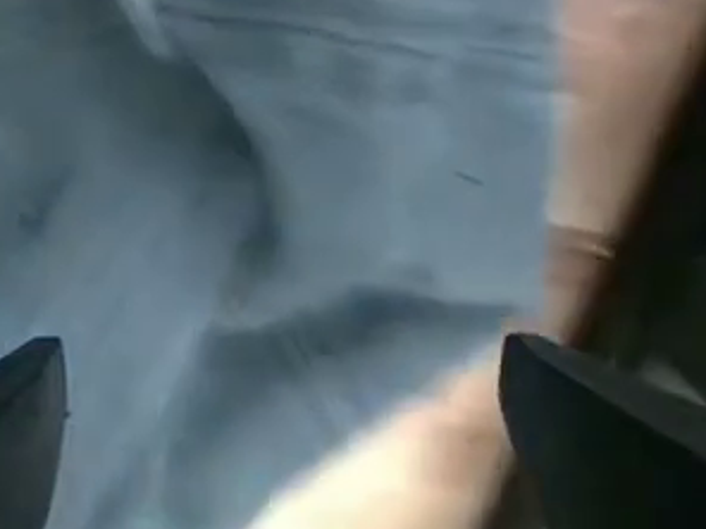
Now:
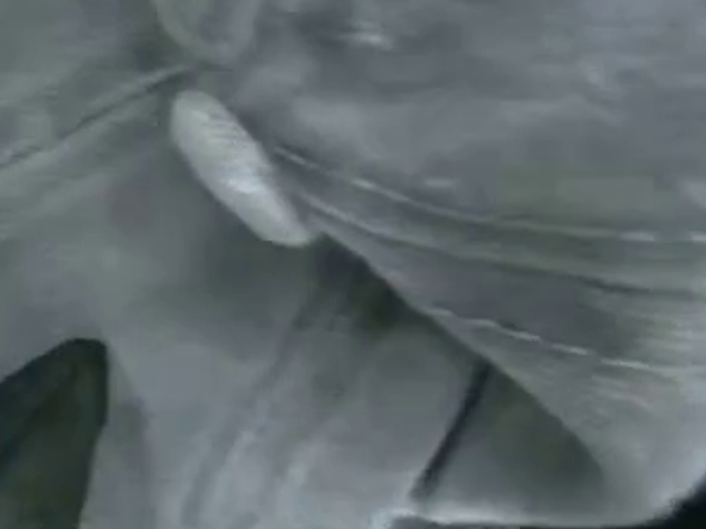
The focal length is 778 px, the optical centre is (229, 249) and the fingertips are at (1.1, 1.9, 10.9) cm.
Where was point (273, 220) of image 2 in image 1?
[150, 31]
